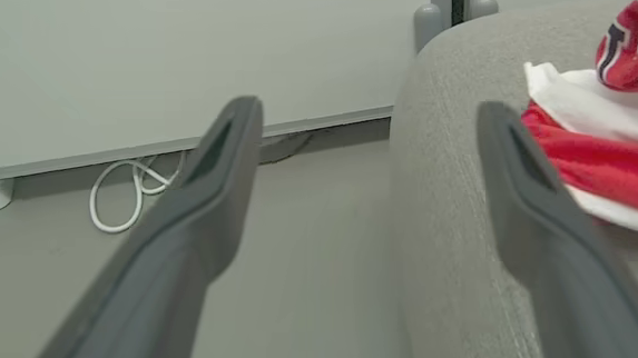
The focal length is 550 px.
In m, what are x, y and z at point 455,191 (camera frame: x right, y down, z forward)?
(0.081, 0.008, 0.322)

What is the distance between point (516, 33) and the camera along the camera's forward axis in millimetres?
398

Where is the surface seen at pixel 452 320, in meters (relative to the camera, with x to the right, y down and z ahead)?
(0.069, 0.073, 0.291)

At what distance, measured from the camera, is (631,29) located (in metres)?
0.244

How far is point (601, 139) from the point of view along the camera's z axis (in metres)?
0.233

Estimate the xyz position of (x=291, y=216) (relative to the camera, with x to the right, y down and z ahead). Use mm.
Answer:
(-39, 50, 783)

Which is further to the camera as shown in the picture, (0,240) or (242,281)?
(0,240)

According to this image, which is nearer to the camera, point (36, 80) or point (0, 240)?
point (36, 80)

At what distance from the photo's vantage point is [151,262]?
0.077 meters

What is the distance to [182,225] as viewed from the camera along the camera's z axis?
3.28 inches

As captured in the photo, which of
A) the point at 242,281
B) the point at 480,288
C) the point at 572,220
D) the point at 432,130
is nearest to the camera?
the point at 572,220

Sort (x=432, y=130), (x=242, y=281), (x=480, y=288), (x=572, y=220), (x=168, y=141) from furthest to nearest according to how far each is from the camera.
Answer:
(x=168, y=141) → (x=242, y=281) → (x=432, y=130) → (x=480, y=288) → (x=572, y=220)

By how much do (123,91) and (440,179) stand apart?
0.551 metres

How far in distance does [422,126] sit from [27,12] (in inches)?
21.34

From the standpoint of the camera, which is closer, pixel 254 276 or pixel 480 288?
pixel 480 288

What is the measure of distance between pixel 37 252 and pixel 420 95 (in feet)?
2.046

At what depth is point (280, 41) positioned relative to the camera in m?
0.720

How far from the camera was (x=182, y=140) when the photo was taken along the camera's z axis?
2.679ft

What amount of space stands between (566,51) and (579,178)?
17.2cm

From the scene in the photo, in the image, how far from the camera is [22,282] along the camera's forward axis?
30.21 inches

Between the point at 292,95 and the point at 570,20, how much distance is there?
1.477 feet

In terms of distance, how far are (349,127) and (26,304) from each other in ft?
1.667

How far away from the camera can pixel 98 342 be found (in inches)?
2.66
